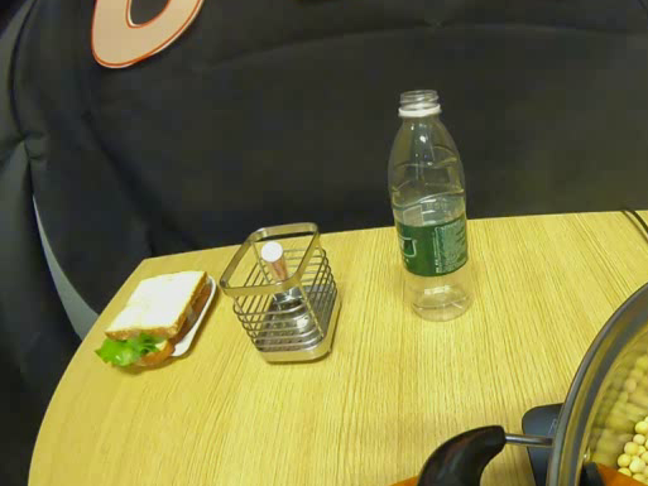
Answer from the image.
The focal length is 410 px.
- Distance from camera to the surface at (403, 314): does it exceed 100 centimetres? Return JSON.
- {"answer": false}
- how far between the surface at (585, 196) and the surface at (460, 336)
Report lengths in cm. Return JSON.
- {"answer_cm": 33.7}
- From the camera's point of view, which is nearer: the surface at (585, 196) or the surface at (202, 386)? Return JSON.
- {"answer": "surface at (202, 386)"}
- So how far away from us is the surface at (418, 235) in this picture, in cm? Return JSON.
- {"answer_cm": 31.7}
